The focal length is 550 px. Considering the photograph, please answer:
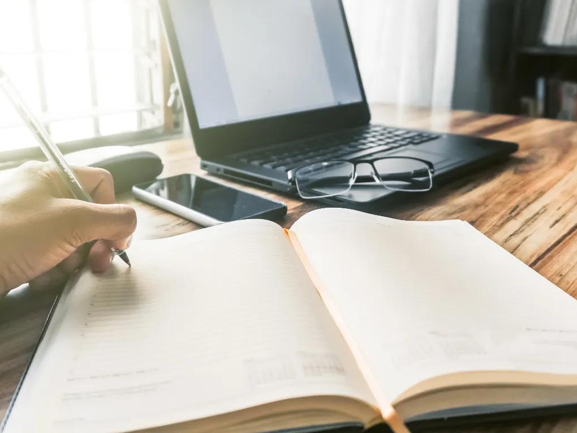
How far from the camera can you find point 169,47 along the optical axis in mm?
762

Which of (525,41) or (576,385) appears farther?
(525,41)

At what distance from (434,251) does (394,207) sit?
0.60 ft

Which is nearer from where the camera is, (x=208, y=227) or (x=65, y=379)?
(x=65, y=379)

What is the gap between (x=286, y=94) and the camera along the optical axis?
93 cm

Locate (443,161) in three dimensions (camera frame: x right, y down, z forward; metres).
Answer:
(0.22, -0.08, 0.79)

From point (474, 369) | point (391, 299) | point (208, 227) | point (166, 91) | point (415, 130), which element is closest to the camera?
point (474, 369)

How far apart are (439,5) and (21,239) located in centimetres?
148

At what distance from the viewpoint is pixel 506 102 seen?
175 cm

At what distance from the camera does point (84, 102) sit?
1.64 metres

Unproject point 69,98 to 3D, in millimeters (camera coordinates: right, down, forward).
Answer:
(-643, -346, 1602)

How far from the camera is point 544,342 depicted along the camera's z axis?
0.35 metres

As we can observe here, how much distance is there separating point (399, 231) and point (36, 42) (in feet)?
4.14

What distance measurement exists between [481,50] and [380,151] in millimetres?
968

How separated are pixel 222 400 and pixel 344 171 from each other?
18.7 inches

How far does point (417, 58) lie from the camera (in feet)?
5.30

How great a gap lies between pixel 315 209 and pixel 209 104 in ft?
0.98

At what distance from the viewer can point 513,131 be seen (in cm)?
116

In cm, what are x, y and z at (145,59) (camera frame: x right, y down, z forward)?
(-41, -45, 157)

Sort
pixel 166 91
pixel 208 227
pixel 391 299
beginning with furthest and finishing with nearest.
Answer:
pixel 166 91, pixel 208 227, pixel 391 299

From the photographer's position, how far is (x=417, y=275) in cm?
43

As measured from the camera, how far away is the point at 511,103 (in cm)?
177

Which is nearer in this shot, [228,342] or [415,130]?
[228,342]
